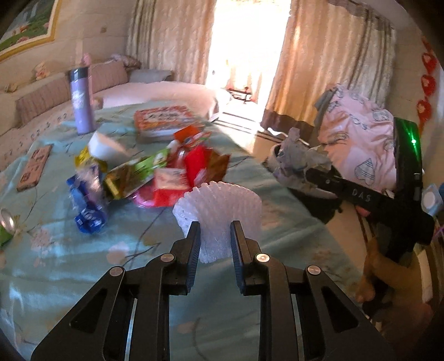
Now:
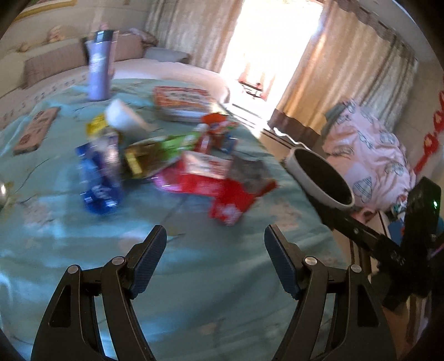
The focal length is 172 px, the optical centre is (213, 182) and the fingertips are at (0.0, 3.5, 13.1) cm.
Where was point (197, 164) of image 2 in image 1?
[167, 179]
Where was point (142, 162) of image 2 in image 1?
[119, 184]
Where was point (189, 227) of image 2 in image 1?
[165, 236]
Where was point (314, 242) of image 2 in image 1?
[301, 236]
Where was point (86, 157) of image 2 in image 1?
[75, 186]
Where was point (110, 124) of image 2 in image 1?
[92, 155]
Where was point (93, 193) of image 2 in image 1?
[82, 216]
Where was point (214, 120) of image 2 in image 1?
[188, 134]
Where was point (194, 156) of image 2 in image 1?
[165, 172]
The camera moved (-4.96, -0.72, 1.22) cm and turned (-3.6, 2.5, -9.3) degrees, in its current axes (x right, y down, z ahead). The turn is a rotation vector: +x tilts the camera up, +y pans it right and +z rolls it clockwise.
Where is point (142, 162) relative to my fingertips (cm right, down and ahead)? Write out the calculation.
In image 1: (119, 184)
Lens distortion: too large to triangulate
Depth ~ 18.7 cm
Right of the camera ~ -8.4 cm
Down from the camera ~ -2.4 cm
Offset = (right, down, depth) - fingertips = (-8.4, -2.4, 18.7) - (0.0, 3.5, 13.1) = (-8.4, -5.9, 5.6) cm
Between the fingers? no
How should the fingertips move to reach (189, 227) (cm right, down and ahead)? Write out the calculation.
In image 1: (165, 236)
Lens distortion: too large to triangulate
Depth ~ 18.9 cm
Right of the camera = (x - centre x) * depth / focal length = (189 - 213) * 18.9 / 172 = -2.6 cm
Down from the camera = (y - centre y) * depth / focal length = (227 - 182) * 18.9 / 172 = 4.9 cm
Offset = (right, down, depth) - fingertips = (-2.6, 4.9, 18.9) - (0.0, 3.5, 13.1) = (-2.6, 1.4, 5.8) cm
Between the fingers? no
